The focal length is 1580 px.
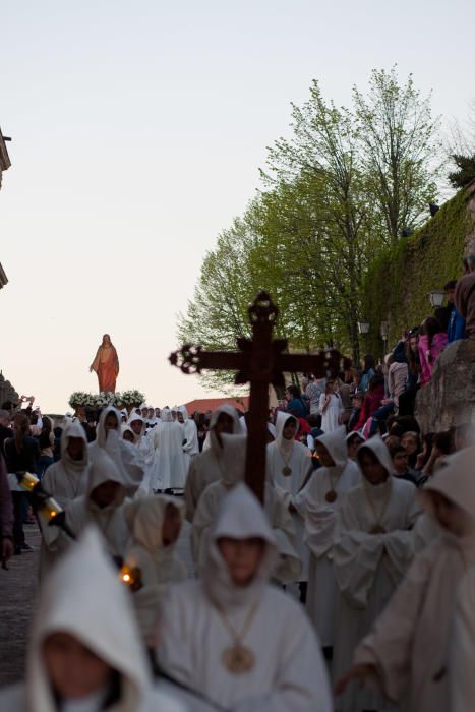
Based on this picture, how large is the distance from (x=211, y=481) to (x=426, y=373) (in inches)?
338

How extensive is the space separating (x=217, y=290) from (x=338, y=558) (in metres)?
59.3

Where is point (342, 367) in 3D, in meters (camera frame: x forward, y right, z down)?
(10.66, 0.71, 0.08)

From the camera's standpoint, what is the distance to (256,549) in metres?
5.95

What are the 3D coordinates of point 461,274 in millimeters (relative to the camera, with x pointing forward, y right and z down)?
(35781, 5071, -1856)

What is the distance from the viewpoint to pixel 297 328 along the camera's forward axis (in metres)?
54.5

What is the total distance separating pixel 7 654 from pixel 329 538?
2878mm

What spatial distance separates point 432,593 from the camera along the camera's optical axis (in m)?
6.96

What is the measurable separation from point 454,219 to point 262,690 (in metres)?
30.7

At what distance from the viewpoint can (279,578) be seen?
11898mm

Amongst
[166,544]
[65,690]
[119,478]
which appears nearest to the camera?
[65,690]

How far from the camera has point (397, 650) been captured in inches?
273

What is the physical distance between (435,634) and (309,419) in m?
18.8

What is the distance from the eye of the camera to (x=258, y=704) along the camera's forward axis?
232 inches

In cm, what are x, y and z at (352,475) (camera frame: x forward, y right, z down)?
(1360, 99, 103)

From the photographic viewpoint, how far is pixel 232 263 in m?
70.8

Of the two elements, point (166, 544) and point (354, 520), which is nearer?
point (166, 544)

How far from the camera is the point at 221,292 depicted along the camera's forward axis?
2756 inches

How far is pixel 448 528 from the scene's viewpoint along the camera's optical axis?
7.01 metres

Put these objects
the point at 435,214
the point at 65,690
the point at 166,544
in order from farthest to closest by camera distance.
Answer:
the point at 435,214, the point at 166,544, the point at 65,690

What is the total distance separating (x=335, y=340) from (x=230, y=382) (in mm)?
15439

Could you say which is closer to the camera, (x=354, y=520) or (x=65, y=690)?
(x=65, y=690)

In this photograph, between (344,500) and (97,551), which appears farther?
(344,500)
